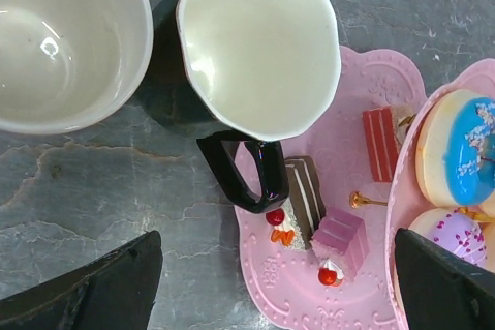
Gripper tips nearest to the pink tray @ (336,322) or the dark mug @ (247,32)? The dark mug
